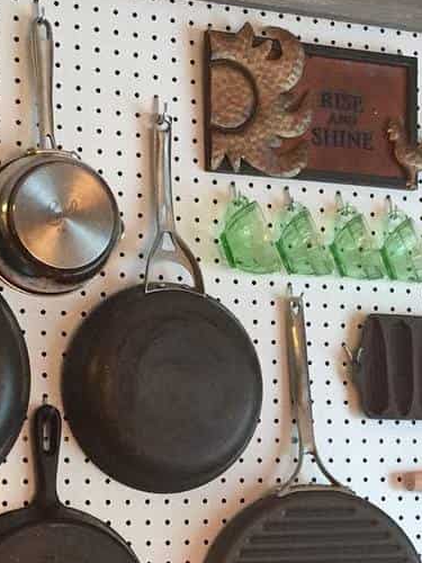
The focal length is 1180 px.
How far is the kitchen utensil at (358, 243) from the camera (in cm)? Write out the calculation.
Opposite edges: (338, 195), (365, 280)
Real size ~ 11.6 cm
Apparent size = sqrt((365 - 338)**2 + (280 - 195)**2) = 89 px
Distance = focal length * real size / apparent size = 1180 * 11.6 / 89 = 153.8 cm
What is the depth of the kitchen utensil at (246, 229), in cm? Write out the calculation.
Opposite edges: (231, 183), (265, 275)
Real size ~ 12.3 cm
Apparent size = sqrt((265 - 231)**2 + (275 - 183)**2) = 98 px
Distance = focal length * real size / apparent size = 1180 * 12.3 / 98 = 148.1 cm
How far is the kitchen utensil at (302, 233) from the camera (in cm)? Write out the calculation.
Opposite edges: (286, 189), (326, 276)
Real size ~ 12.4 cm
Apparent size = sqrt((326 - 286)**2 + (276 - 189)**2) = 96 px
Distance = focal length * real size / apparent size = 1180 * 12.4 / 96 = 152.4 cm
